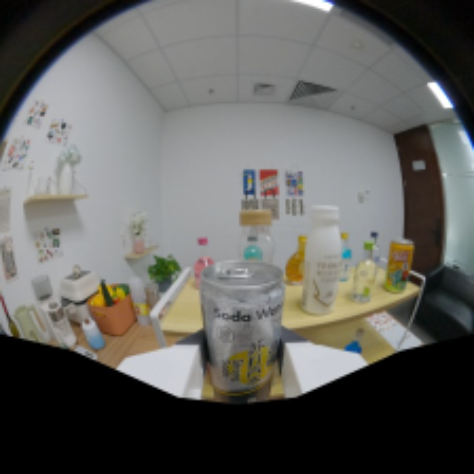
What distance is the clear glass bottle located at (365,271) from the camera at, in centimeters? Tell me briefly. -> Approximately 22.5 centimeters.
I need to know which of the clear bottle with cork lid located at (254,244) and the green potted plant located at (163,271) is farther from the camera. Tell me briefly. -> The green potted plant, by depth.
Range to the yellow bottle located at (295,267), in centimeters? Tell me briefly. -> Somewhere near 33.2 centimeters.
